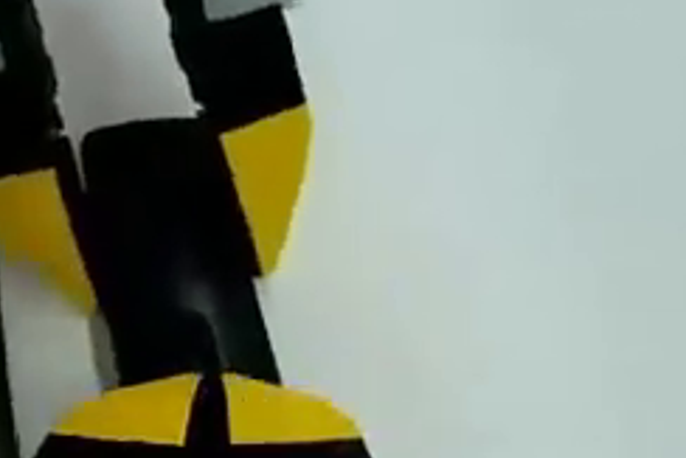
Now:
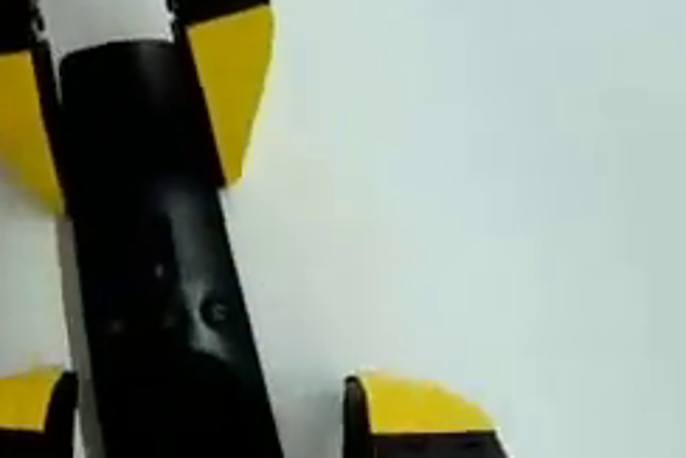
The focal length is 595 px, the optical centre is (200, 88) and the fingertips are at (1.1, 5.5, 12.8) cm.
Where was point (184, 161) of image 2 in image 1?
[219, 258]
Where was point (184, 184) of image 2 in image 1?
[220, 279]
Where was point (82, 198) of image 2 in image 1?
[115, 296]
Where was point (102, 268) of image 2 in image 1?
[141, 374]
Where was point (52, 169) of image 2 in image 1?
[81, 268]
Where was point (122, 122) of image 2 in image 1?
[151, 216]
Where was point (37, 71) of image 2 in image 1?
[60, 181]
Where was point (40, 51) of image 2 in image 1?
[61, 155]
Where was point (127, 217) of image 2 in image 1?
[165, 318]
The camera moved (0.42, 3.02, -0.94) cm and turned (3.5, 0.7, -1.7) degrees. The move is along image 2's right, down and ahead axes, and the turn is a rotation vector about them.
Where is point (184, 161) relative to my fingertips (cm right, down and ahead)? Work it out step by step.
In image 1: (219, 258)
Lens distortion: small
With the camera's turn undone = (219, 258) rotated by (-3.5, -0.7, 1.7) degrees = (206, 298)
Parallax in y = 298 - 161 = 137 px
Pixels from centre = 298 - 88 = 210 px
Depth = (focal length × move down - pixels from centre × move ahead) / parallax = (595 × 3.02 - 210 × (-0.94)) / 137 = (1796.9 - (-197.4)) / 137 = 1994.3 / 137 = 14.6 cm
Right of the camera = (x - centre x) × depth / focal length = (184 - 200) × 14.6 / 595 = -0.4 cm
Down from the camera = (y - centre y) × depth / focal length = (161 - 88) × 14.6 / 595 = 1.8 cm
From the fingertips = (right, down, depth) - fingertips = (-0.4, 1.8, 14.6) - (1.1, 5.5, 12.8) = (-1.5, -3.7, 1.8) cm
If I closed now, would that point be between the fingertips? no
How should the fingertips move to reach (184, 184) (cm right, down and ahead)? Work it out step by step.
In image 1: (220, 279)
Lens distortion: small
With the camera's turn undone = (220, 279) rotated by (-3.5, -0.7, 1.7) degrees = (207, 320)
Parallax in y = 320 - 184 = 136 px
Pixels from centre = 320 - 88 = 232 px
Depth = (focal length × move down - pixels from centre × move ahead) / parallax = (595 × 3.02 - 232 × (-0.94)) / 136 = (1796.9 - (-218.08)) / 136 = 2014.98 / 136 = 14.8 cm
Right of the camera = (x - centre x) × depth / focal length = (184 - 200) × 14.8 / 595 = -0.4 cm
Down from the camera = (y - centre y) × depth / focal length = (184 - 88) × 14.8 / 595 = 2.4 cm
From the fingertips = (right, down, depth) - fingertips = (-0.4, 2.4, 14.8) - (1.1, 5.5, 12.8) = (-1.5, -3.1, 2.0) cm
If I closed now, would that point be between the fingertips? no
